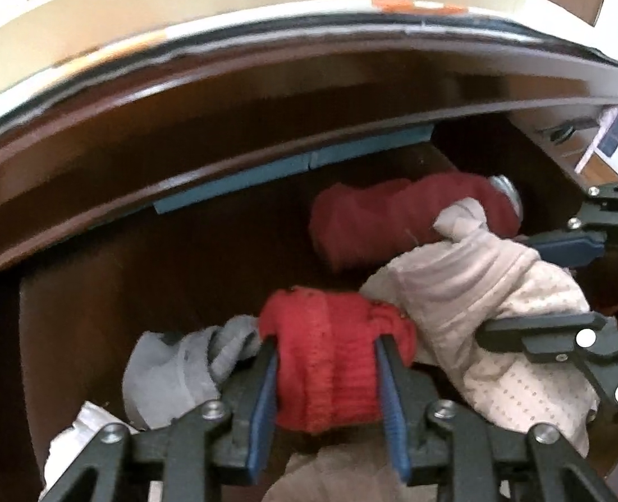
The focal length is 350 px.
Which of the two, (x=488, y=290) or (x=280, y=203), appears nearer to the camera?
(x=488, y=290)

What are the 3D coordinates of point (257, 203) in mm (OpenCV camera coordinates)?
(-39, -36, 253)

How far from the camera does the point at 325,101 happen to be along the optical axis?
0.118 meters

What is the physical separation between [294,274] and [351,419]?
12.2cm

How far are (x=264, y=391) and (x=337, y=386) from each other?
35mm

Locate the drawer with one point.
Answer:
(115,279)

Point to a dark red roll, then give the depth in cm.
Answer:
[396,217], 19.6 cm

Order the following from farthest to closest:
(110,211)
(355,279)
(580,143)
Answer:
(580,143) → (355,279) → (110,211)

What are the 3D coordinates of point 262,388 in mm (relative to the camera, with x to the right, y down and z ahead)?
(-13, 37, 88)

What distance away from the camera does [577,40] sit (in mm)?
153

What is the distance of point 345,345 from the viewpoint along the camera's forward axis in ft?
0.385

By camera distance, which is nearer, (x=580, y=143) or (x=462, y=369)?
(x=462, y=369)

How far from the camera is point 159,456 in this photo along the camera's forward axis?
6.5 cm

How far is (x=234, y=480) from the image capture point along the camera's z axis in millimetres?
64

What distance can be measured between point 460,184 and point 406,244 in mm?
56

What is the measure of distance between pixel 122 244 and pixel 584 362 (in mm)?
282

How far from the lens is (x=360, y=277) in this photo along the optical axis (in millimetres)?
221

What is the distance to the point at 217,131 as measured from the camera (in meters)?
0.108

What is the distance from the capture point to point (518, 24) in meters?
0.128
